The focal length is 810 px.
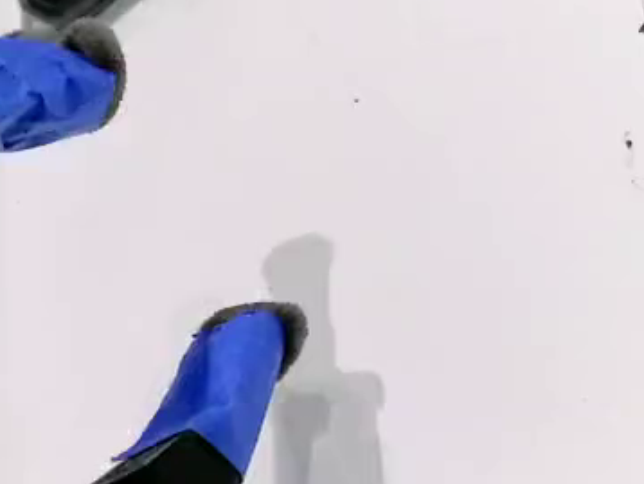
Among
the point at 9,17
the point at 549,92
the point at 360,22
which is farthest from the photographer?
the point at 9,17

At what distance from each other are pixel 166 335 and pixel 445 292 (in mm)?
69

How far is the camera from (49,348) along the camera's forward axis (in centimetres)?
20.5

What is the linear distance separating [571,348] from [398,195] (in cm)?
4.3

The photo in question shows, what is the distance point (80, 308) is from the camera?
0.660 feet

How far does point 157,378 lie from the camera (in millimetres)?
173

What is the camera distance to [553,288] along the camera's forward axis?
121mm

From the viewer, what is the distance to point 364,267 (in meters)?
0.146

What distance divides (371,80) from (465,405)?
0.066 meters

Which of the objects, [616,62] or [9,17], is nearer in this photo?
[616,62]

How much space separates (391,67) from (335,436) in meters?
0.069

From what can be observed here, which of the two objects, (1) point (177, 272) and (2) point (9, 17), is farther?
(2) point (9, 17)

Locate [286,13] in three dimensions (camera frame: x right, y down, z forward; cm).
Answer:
(-0.8, -5.0, 17.8)

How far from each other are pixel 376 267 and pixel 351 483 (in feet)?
0.121

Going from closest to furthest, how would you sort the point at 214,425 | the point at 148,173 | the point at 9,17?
the point at 214,425, the point at 148,173, the point at 9,17

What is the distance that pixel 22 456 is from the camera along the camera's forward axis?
0.198 meters

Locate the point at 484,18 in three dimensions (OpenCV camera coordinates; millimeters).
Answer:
(29, -39, 142)

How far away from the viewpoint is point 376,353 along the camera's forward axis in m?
0.140

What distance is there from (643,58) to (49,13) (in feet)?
0.629

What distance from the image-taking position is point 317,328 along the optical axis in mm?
150

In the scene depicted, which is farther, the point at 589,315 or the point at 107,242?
the point at 107,242

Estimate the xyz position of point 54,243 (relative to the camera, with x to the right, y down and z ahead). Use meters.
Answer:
(-0.071, 0.000, 0.219)

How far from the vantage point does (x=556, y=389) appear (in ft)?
0.384
